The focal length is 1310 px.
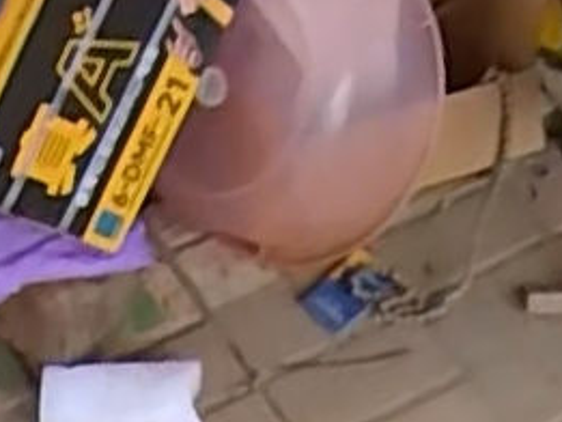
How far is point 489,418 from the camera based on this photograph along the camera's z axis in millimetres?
1331

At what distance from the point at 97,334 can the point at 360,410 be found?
276 millimetres

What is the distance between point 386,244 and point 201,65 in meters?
0.298

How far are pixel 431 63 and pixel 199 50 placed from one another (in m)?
0.235

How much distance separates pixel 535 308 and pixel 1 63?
640 mm

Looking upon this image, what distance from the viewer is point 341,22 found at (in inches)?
50.71

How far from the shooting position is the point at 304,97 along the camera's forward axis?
4.238 ft

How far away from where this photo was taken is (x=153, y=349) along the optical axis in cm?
135.7

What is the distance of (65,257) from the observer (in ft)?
4.071

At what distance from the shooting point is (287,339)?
4.531 ft

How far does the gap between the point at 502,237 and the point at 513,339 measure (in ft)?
0.404

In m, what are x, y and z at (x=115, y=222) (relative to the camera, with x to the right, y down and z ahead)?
(-0.156, 0.011, 1.226)

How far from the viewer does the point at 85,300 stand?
129.1 centimetres

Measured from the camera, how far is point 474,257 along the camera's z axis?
1.438m

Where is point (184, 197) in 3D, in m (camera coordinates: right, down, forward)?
(-0.102, -0.015, 1.373)

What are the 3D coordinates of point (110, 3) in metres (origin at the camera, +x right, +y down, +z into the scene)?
(-0.150, -0.183, 1.144)

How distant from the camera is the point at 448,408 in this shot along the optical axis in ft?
4.374

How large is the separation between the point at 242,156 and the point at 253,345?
0.664ft
